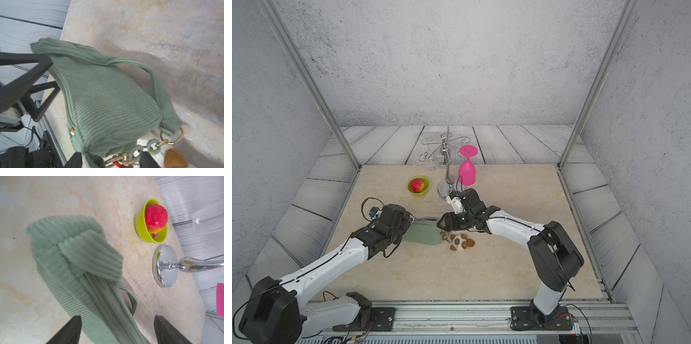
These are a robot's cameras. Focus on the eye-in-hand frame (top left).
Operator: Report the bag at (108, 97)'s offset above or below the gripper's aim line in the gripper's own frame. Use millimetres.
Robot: 16 mm up
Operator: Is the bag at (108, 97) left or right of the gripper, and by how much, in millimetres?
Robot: 4 mm to the left
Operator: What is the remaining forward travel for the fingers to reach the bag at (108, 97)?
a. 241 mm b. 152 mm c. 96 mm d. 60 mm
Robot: d. 60 mm
